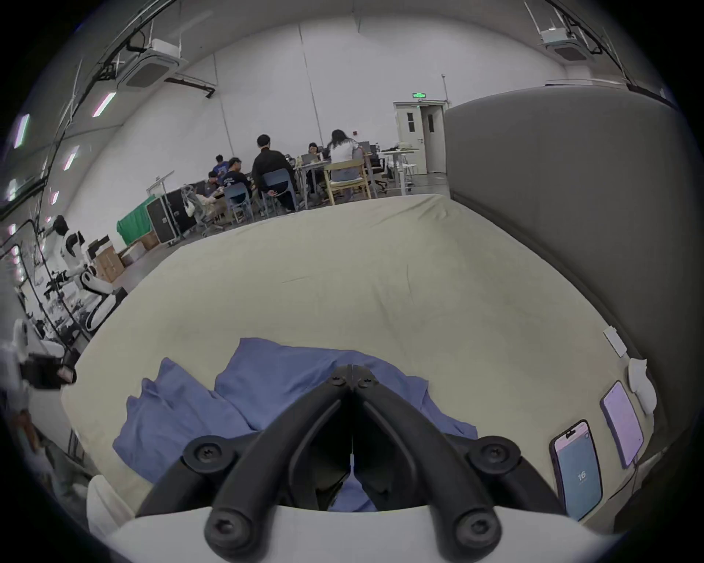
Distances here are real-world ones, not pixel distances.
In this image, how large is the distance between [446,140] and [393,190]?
303.7cm

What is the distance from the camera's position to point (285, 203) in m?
3.205

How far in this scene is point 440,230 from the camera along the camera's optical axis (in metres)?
0.687

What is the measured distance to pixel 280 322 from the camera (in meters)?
0.436

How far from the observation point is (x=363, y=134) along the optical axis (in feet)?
15.165

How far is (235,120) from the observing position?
406.9 cm

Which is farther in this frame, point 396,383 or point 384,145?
point 384,145

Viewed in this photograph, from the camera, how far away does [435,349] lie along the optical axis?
31.7cm

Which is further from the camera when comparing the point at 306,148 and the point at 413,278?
the point at 306,148

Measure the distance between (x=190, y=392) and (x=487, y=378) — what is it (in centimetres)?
50.9

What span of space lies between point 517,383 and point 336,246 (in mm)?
631

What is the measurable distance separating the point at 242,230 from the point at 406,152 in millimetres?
2340

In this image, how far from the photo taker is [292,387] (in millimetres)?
284

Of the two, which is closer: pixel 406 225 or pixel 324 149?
pixel 406 225

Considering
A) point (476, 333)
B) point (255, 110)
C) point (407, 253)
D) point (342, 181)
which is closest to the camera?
point (476, 333)

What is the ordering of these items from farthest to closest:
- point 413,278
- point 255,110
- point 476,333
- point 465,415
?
point 255,110
point 413,278
point 476,333
point 465,415

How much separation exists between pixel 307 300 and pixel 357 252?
0.790ft

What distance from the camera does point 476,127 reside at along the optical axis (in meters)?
0.602

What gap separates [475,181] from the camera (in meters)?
0.762

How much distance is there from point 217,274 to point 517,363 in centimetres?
93.2

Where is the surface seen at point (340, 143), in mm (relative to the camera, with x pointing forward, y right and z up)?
(2395, -150, 1844)

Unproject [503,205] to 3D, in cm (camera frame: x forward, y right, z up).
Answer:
(61.6, 56.8, 28.6)

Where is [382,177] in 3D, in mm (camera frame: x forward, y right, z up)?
(4414, 713, 2416)
